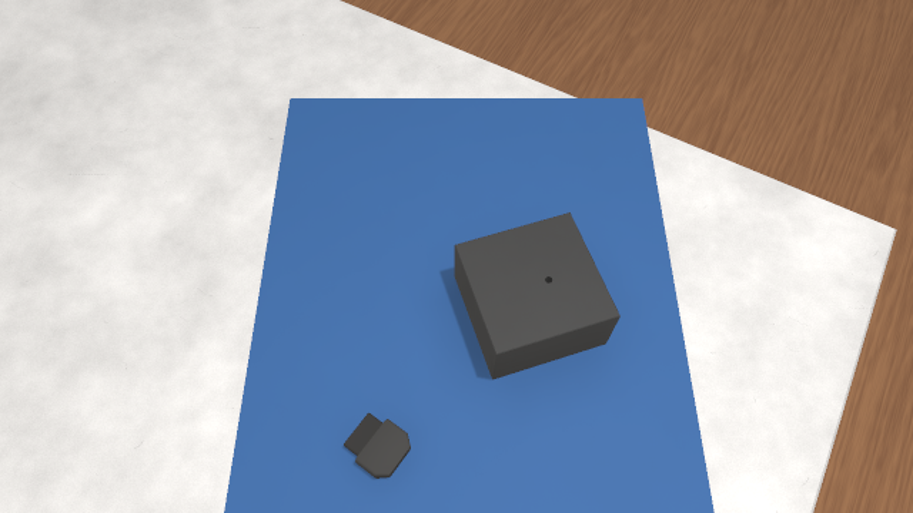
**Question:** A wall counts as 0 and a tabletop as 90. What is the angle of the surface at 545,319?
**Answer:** 90 deg

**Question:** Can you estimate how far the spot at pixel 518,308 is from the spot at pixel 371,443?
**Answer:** 4 inches

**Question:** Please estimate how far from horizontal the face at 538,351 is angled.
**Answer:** 90 deg

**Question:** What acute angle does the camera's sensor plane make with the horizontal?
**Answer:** 29 deg

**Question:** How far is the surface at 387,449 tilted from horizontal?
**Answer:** 2 deg

